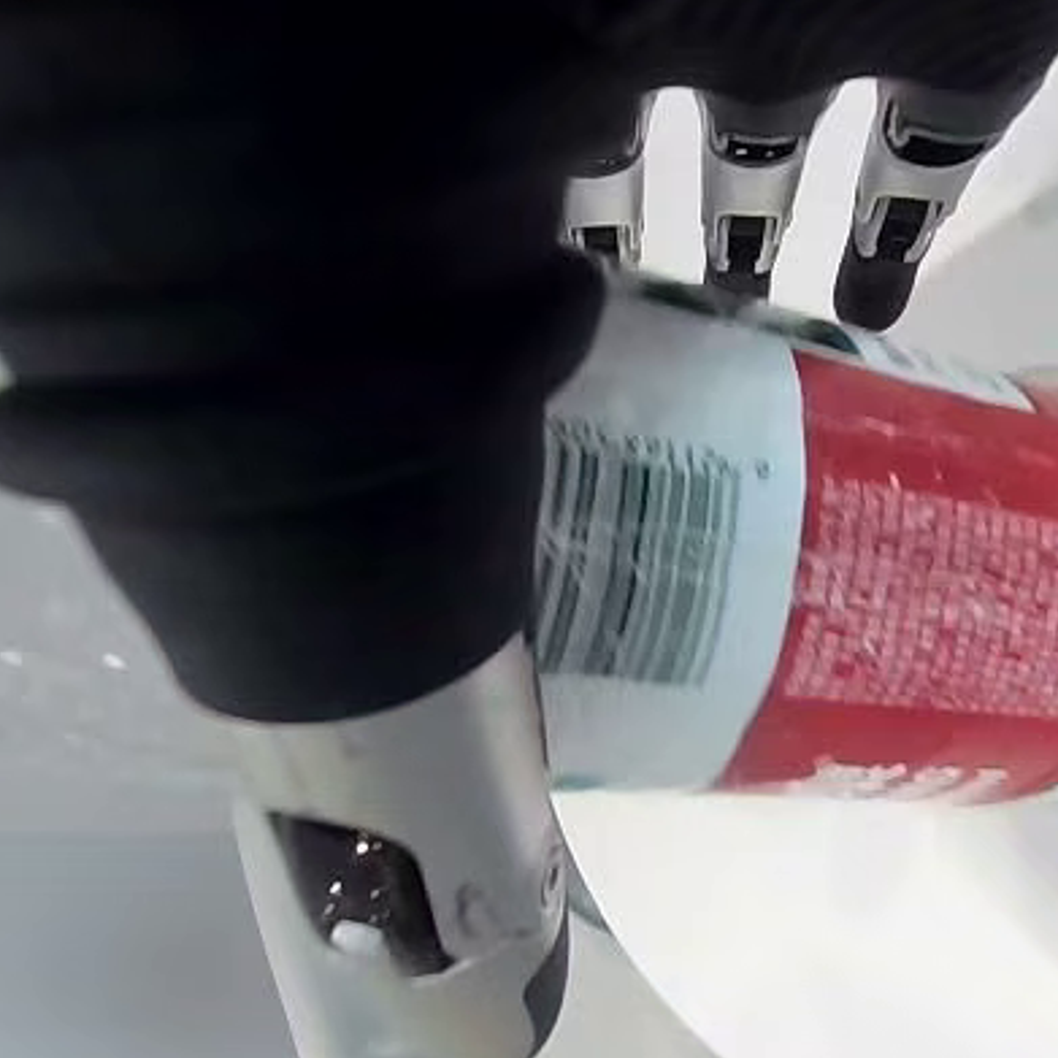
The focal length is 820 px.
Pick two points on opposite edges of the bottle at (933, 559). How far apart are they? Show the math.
True size ≈ 5.3 cm
Edges: (924, 795), (942, 360)
Size in pixels = √((942 − 924)² + (795 − 360)²) = 435 px
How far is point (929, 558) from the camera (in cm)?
8.6
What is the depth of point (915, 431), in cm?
8.8
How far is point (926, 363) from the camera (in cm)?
9.9
